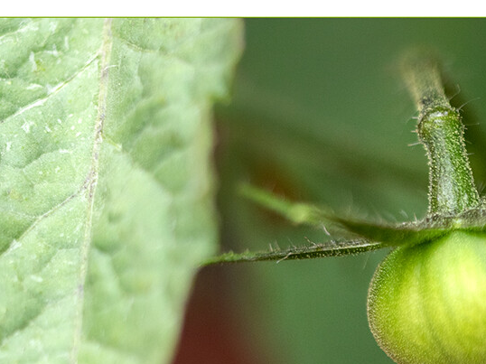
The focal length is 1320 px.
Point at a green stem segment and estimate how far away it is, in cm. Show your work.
Pixel: (441, 139)
Endpoints: (419, 54), (459, 213)
Size in the image = √((459 − 419)² + (213 − 54)²) = 164 px
True size ≈ 1.0 cm
Depth = focal length × true size / size in the image = 1320 × 1.0 / 164 = 8.0 cm
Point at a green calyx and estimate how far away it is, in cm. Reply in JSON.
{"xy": [462, 183], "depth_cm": 8.1}
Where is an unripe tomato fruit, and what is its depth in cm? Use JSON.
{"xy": [471, 302], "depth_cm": 7.8}
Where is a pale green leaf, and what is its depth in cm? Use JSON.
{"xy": [79, 267], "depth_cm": 8.6}
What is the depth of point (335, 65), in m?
0.121
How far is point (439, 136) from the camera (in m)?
0.083
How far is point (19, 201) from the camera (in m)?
0.088
